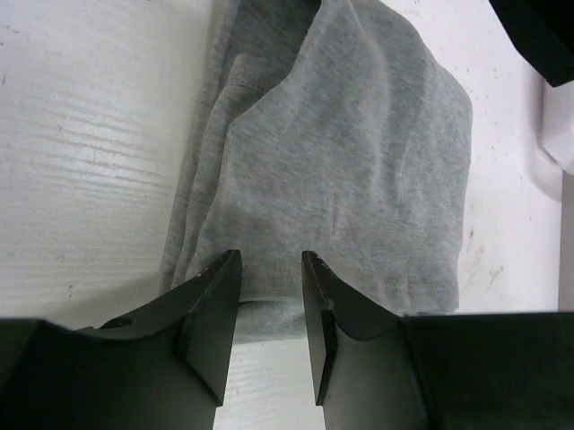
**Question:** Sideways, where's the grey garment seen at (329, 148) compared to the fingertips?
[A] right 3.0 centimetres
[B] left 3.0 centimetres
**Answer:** [A]

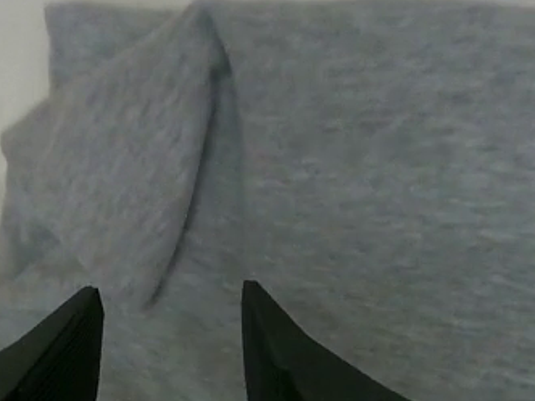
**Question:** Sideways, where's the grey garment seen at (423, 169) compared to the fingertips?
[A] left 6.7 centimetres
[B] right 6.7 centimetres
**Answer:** [B]

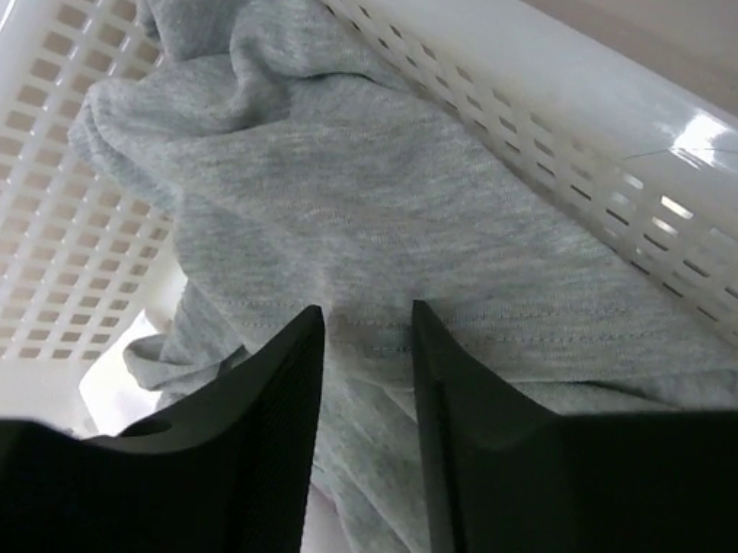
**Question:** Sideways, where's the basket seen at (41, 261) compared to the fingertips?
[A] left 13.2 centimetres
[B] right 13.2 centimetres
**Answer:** [A]

